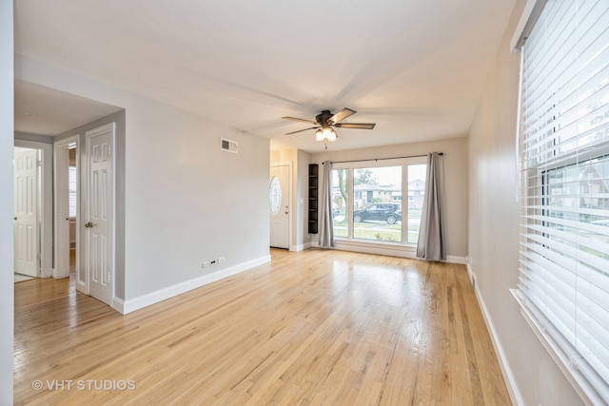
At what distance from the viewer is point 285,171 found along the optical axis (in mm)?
6168

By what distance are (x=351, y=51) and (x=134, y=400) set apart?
3019 millimetres

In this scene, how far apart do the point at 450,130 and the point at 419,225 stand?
202cm

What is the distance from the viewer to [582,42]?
2.88 feet

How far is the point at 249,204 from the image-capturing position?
14.9 ft

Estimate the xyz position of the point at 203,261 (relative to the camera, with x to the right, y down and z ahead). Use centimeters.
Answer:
(-153, 89, 367)

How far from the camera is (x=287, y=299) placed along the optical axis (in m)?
3.15

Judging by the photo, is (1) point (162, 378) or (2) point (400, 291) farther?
(2) point (400, 291)

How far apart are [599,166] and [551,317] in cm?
67

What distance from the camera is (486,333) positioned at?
2.34 meters

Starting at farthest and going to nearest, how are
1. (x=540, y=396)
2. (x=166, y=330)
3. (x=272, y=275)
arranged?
(x=272, y=275)
(x=166, y=330)
(x=540, y=396)

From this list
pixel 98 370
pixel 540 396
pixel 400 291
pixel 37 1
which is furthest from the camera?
pixel 400 291

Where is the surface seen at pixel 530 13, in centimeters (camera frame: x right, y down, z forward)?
(113, -95, 122)

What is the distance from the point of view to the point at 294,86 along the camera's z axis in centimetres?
264

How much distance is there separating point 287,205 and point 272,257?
4.57 feet

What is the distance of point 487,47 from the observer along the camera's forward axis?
1.98 metres

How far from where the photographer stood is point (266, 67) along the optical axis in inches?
90.0

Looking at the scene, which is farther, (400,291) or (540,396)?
(400,291)

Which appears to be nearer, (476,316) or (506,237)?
(506,237)

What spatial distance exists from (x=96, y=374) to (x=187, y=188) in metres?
2.20

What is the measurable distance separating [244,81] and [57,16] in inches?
54.4

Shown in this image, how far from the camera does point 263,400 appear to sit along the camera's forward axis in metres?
1.60

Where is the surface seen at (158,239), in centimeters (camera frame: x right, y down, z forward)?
(-187, 46, 311)
